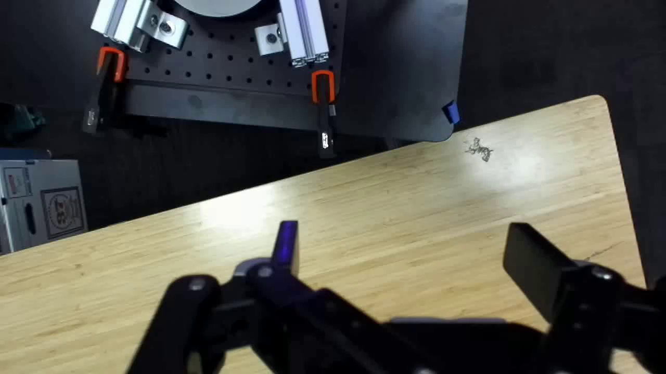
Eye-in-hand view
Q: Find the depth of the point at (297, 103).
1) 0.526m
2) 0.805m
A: 1
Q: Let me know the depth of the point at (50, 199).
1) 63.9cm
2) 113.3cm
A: 2
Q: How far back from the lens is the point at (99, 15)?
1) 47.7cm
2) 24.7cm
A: 1
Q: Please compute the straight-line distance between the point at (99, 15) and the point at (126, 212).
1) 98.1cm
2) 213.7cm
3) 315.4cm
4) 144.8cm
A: 1
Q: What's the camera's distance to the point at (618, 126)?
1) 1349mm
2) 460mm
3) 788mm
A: 1
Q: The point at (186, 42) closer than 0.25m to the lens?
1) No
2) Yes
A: 1
